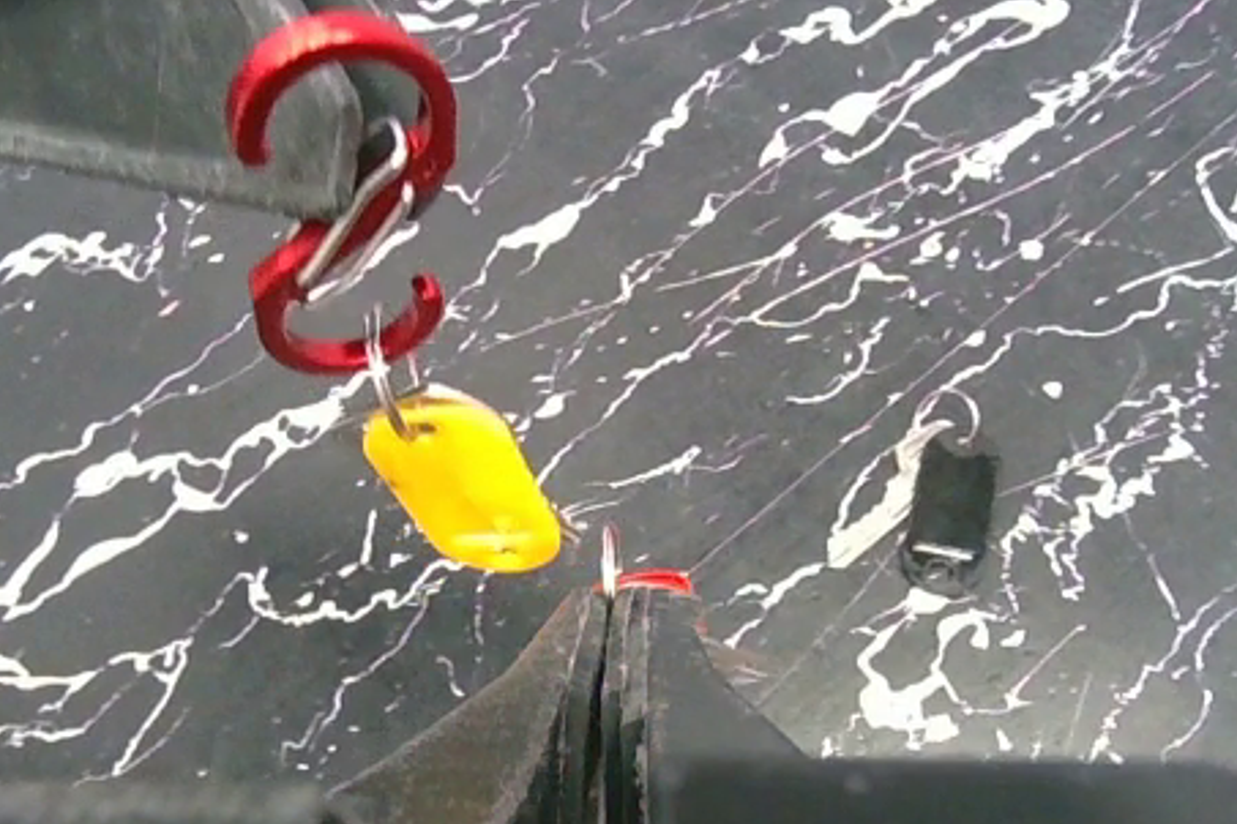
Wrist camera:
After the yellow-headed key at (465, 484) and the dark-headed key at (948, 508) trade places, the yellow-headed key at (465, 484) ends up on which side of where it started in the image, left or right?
right
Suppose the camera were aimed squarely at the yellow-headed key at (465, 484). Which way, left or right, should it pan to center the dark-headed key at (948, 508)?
right
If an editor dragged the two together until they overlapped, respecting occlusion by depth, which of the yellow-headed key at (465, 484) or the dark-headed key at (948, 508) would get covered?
the dark-headed key
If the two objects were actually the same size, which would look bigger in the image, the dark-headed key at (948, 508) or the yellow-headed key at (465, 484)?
the yellow-headed key
